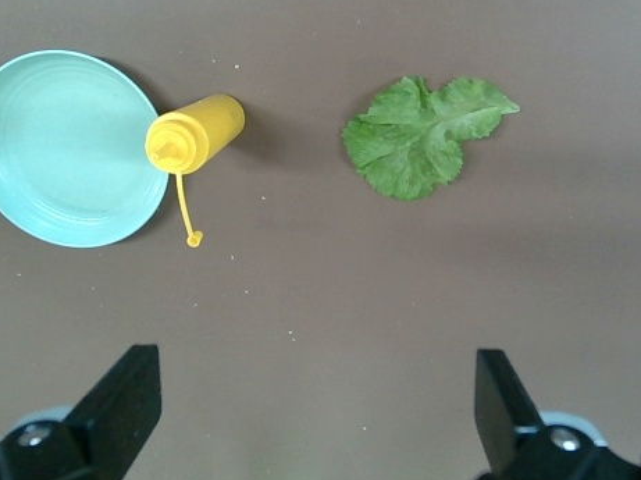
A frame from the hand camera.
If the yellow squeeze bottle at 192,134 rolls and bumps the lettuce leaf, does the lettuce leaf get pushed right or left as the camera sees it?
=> right
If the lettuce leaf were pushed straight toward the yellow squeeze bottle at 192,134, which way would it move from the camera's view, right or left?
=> left
